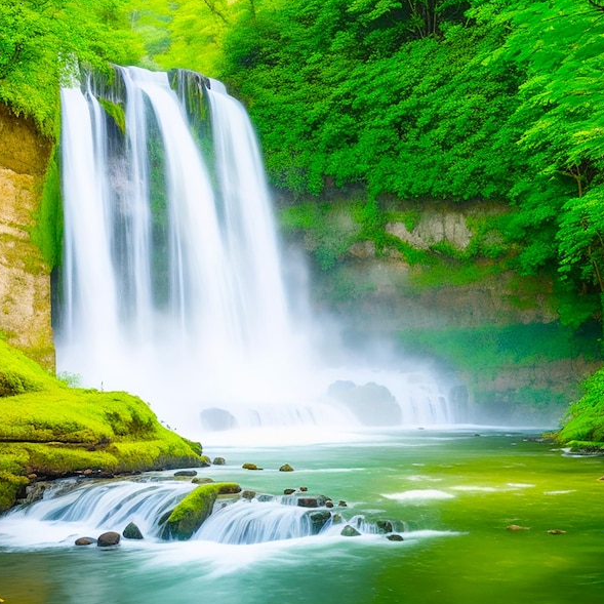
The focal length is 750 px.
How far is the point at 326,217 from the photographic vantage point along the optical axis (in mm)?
28702

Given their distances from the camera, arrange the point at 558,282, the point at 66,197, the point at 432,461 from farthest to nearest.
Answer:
1. the point at 558,282
2. the point at 66,197
3. the point at 432,461

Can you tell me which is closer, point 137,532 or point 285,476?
point 137,532

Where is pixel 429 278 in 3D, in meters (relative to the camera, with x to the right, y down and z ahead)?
(4.61, -0.85, 27.34)

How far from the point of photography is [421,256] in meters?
27.4

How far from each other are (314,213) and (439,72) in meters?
6.81

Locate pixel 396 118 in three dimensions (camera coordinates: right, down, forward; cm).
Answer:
(340, -662, 2727)

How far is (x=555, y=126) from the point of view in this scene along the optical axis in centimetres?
1449

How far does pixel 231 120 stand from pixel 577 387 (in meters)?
15.8

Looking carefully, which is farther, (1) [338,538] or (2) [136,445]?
(2) [136,445]

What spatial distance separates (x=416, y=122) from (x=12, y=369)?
19.5 m

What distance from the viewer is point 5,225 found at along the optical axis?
17.1 meters

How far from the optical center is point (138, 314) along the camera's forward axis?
23021 millimetres

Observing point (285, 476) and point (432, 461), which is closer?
point (285, 476)

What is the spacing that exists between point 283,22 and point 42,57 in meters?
18.8

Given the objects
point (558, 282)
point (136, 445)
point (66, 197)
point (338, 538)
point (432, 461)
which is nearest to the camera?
point (338, 538)

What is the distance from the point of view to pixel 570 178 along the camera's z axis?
2437cm

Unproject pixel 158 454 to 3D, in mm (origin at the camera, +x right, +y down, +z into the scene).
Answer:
(-2107, 2243, 11036)

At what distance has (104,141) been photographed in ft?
75.2

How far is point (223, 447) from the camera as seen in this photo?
15837 millimetres

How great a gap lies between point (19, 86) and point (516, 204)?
16305 mm

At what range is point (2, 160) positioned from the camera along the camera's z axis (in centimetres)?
1746

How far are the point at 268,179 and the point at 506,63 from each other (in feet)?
31.2
